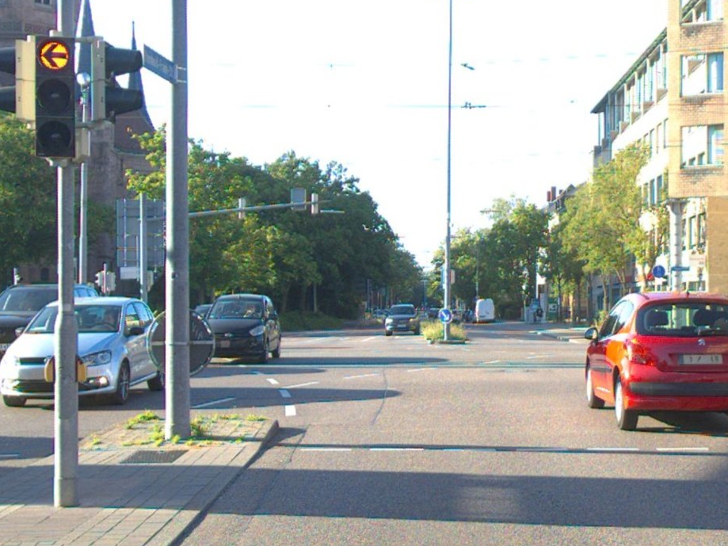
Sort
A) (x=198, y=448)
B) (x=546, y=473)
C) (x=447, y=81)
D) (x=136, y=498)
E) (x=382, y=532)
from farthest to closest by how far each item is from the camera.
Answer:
(x=447, y=81), (x=198, y=448), (x=546, y=473), (x=136, y=498), (x=382, y=532)

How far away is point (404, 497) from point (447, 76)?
46418 mm

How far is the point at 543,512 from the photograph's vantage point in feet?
29.3

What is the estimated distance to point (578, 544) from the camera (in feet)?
25.4

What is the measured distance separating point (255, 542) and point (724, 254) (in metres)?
70.0

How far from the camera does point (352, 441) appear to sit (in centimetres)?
1320

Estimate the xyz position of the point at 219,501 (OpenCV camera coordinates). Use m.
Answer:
(-1.06, 1.60, 9.49)

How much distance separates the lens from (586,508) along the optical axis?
8.98 metres

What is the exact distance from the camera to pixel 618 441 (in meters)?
12.8

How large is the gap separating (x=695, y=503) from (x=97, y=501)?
4.36 metres

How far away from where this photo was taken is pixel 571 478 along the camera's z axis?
10536 millimetres

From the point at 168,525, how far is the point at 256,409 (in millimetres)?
8630

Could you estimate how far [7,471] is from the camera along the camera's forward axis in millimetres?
11589

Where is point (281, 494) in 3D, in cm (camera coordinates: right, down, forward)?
(-62, 160, 976)

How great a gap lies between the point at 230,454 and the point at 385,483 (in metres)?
2.39

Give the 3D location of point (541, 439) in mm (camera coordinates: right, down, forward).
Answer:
(1822, 1635, 13041)

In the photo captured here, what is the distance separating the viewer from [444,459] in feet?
38.6

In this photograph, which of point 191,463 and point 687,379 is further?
point 687,379

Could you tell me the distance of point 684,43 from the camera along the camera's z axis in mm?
65022

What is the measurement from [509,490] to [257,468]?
2.45 m

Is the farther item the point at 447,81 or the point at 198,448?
the point at 447,81

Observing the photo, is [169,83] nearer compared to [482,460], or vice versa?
[482,460]

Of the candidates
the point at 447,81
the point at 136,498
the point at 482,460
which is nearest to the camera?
the point at 136,498
